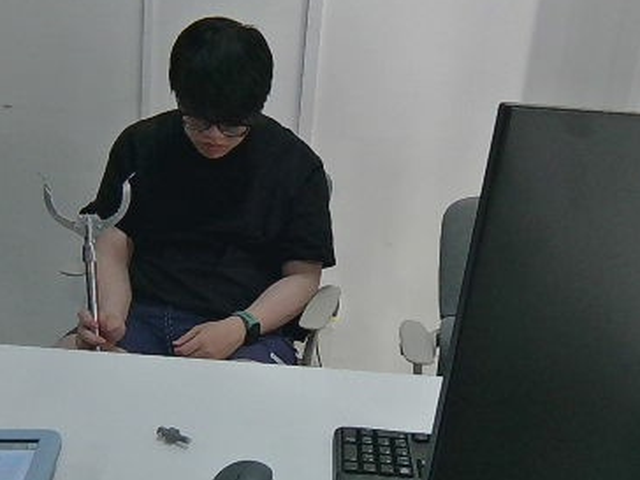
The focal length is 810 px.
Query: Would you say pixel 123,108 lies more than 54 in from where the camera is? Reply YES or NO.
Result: YES
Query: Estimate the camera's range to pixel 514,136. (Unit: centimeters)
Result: Pixel 514,136 sits about 40.9 cm away.
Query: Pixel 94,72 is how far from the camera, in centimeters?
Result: Maybe 220.6 cm.
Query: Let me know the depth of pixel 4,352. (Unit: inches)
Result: Close to 42.3 in.
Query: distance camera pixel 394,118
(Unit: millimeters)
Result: Somewhere near 2250 mm.
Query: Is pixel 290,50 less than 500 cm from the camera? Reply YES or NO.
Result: YES
